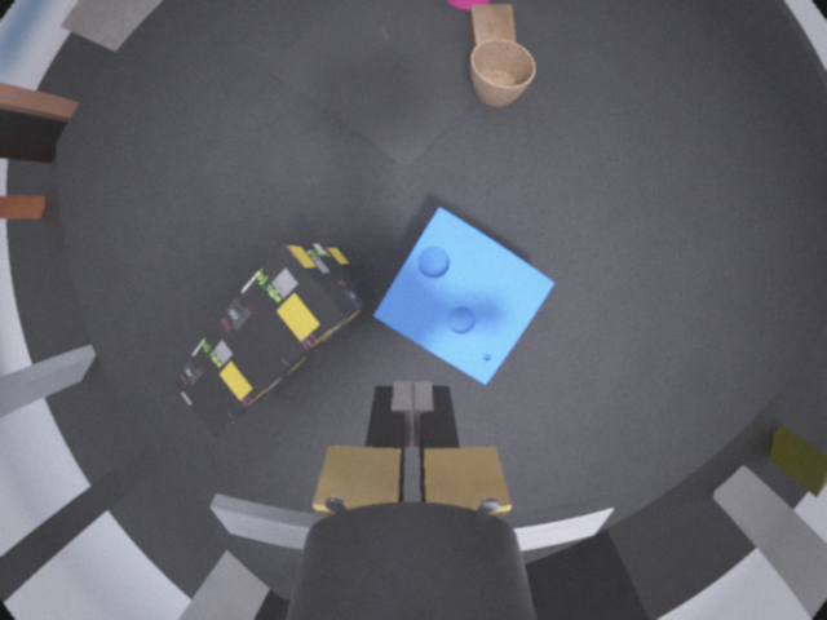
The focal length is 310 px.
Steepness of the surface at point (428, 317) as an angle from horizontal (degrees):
0
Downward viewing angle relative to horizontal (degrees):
79
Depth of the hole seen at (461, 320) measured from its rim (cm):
0.6
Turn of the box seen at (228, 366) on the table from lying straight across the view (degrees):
40
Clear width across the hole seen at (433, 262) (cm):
2.3
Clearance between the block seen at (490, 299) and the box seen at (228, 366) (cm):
1.4
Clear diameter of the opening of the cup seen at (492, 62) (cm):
5.3
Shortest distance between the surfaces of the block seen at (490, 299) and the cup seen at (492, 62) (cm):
12.1
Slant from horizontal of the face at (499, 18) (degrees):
36
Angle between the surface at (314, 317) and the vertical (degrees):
90
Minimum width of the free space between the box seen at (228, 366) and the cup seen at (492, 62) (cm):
19.8
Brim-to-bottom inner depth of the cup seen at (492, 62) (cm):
4.4
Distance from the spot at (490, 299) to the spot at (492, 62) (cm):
23.1
